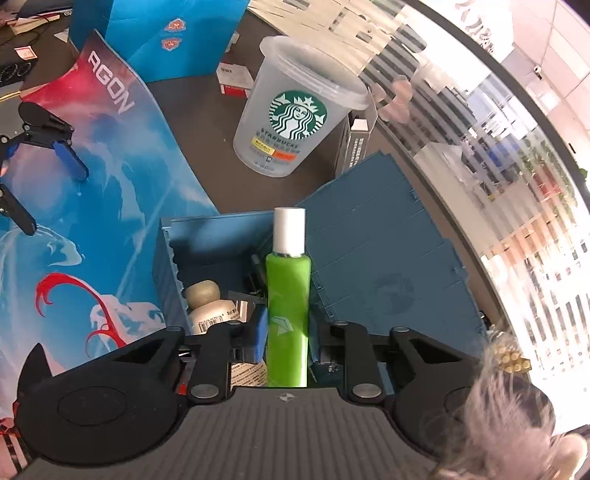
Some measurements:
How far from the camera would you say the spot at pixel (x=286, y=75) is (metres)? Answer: 0.269 metres.
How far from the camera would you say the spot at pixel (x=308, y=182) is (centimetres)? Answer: 44.5 centimetres.
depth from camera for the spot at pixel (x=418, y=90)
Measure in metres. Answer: 1.419 metres.
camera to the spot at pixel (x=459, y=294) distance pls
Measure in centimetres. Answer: 16.3 centimetres.
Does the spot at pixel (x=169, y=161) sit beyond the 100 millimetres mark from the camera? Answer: Yes.
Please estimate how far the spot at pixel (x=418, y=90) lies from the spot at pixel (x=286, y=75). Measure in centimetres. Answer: 164.8 centimetres.
